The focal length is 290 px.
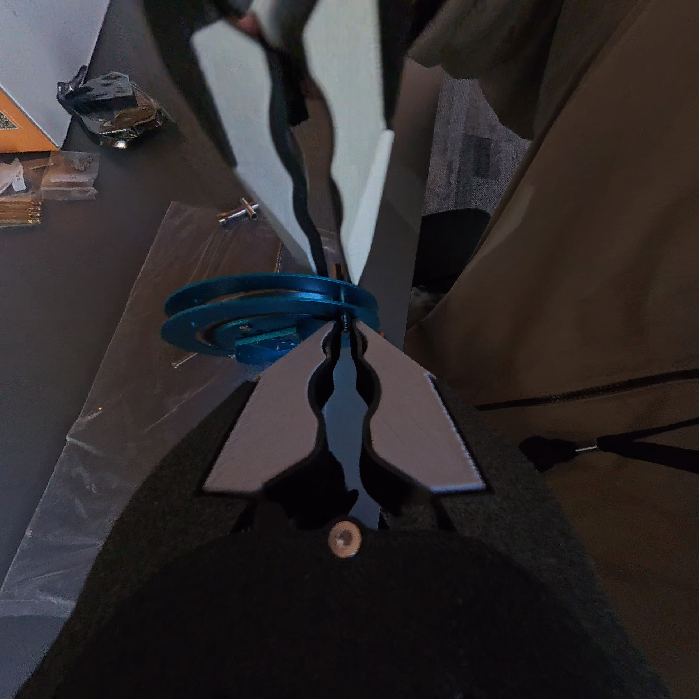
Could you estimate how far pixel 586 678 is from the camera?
3.8 centimetres

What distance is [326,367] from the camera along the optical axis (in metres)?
0.103

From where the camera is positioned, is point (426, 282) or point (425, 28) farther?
point (426, 282)

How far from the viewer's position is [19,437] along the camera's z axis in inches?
8.09

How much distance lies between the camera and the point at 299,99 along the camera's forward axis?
0.410 ft

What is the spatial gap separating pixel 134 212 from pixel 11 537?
26.0 cm

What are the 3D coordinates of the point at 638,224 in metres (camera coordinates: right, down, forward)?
(0.159, -0.069, 0.161)

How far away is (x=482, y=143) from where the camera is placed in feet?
4.538

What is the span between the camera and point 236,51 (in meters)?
0.104

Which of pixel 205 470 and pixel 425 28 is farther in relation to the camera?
pixel 425 28

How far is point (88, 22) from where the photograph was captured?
335mm

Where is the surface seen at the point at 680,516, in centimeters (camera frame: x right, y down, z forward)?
(16.8, 8.5, 14.9)

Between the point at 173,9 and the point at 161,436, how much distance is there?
223 millimetres

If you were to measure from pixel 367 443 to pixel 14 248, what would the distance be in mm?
361

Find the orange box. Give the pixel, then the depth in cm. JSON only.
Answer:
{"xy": [19, 128], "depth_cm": 26.2}

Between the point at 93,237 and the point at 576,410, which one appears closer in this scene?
the point at 576,410

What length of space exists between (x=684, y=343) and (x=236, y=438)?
216 mm

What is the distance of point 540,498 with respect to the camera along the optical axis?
0.203 feet
